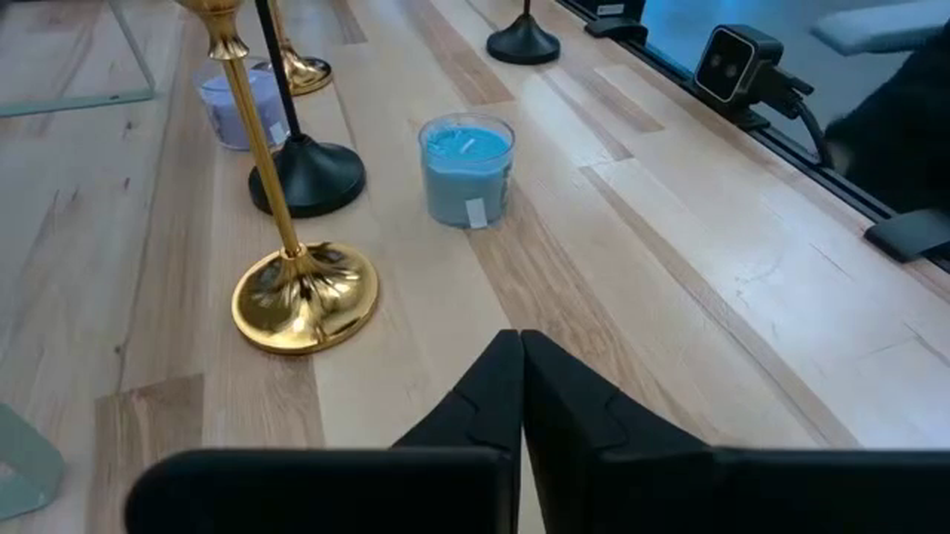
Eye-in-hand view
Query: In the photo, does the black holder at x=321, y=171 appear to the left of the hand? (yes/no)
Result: yes
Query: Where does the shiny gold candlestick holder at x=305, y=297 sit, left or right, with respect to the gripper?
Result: left
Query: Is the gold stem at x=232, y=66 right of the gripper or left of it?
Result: left
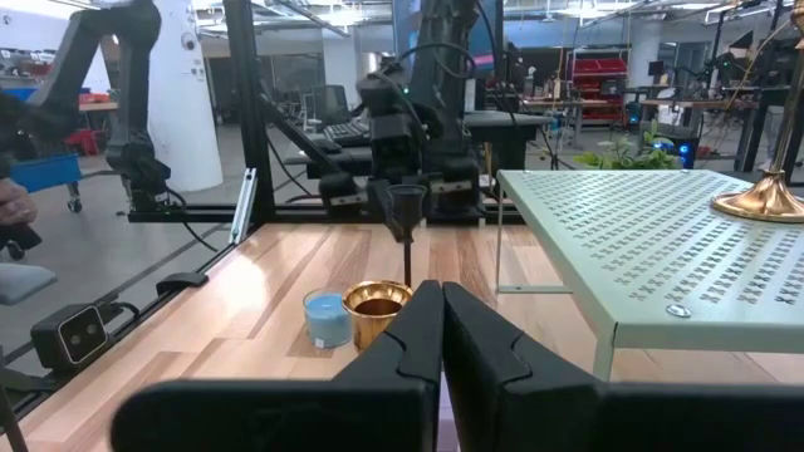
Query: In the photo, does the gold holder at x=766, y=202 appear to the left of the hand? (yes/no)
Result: no
